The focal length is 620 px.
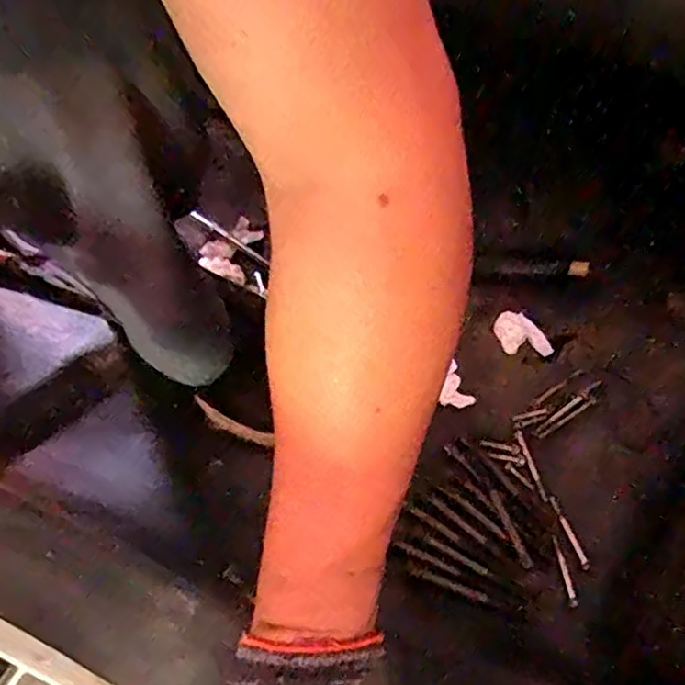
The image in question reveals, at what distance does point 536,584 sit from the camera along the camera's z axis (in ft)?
1.504

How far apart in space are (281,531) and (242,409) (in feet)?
0.842

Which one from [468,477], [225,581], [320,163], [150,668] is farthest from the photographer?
[468,477]

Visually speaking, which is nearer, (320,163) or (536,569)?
(320,163)

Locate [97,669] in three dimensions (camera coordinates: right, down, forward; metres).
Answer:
(-0.136, 0.183, 0.348)

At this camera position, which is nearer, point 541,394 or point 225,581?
point 225,581

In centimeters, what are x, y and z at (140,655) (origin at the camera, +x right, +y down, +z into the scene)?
(-11.4, 17.8, 35.1)

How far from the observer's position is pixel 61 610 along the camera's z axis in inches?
14.57

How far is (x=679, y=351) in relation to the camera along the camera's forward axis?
509 mm

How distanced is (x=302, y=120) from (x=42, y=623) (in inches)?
12.44

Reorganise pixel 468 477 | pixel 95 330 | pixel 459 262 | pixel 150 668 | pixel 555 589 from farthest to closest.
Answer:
pixel 95 330, pixel 468 477, pixel 555 589, pixel 150 668, pixel 459 262

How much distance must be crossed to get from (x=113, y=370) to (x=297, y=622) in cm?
35.7

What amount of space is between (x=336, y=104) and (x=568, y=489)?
0.418 metres

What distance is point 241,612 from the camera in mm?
367

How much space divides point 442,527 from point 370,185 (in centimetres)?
33.9

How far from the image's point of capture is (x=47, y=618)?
0.368m

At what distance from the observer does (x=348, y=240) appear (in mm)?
238

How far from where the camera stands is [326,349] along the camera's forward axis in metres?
0.256

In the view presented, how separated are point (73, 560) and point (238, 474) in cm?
14.6

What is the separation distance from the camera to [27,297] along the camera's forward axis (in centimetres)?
63.4

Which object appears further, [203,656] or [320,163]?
[203,656]

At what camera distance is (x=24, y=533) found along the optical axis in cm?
40.3

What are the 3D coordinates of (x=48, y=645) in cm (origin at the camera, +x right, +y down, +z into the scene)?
(-16.5, 17.2, 35.9)
